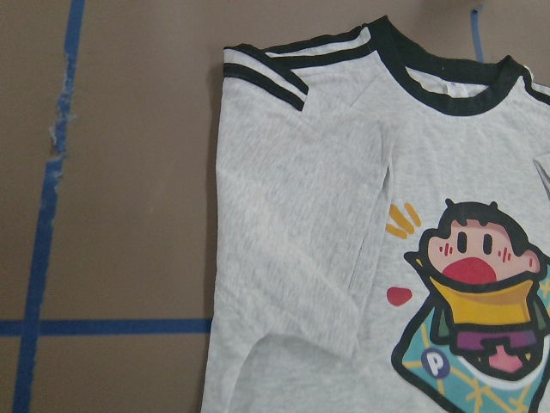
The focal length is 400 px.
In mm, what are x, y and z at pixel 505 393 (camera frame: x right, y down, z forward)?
(188, 151, 324)

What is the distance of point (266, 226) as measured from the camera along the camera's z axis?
304mm

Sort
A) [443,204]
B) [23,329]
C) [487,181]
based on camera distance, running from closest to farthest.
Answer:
[23,329]
[443,204]
[487,181]

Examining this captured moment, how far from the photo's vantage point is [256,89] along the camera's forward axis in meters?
0.336

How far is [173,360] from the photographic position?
0.262 metres

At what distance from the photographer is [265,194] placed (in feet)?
1.028

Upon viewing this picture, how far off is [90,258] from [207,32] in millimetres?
211

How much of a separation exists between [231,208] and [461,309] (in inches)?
8.27

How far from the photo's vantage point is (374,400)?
0.291 meters

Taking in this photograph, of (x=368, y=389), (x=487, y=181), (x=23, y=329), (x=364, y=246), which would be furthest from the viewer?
(x=487, y=181)

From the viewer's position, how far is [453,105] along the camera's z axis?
1.310 ft

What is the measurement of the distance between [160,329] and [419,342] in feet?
0.654

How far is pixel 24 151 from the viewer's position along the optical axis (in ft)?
0.894

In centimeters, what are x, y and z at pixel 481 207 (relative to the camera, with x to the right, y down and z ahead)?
(19.3, -0.1, 37.4)

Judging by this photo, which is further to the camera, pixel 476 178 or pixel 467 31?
pixel 467 31

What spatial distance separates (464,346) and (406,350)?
55mm

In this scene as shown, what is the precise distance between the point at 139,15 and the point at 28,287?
8.94 inches

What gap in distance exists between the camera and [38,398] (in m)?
0.235

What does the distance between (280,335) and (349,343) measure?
5.4 centimetres

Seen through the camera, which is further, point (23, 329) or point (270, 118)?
point (270, 118)

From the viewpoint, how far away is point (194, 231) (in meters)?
0.291

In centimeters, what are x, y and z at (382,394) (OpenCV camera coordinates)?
(7.9, 13.7, 29.4)
